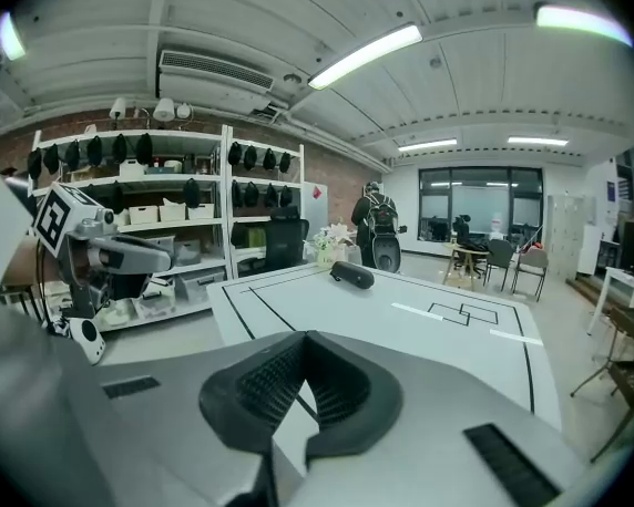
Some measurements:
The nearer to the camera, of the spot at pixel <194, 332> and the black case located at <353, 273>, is the black case located at <353, 273>.
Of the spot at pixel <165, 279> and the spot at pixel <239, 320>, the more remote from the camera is the spot at pixel <165, 279>.
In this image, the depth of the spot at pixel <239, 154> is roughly 143 cm.
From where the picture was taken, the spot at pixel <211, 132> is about 170 cm away.
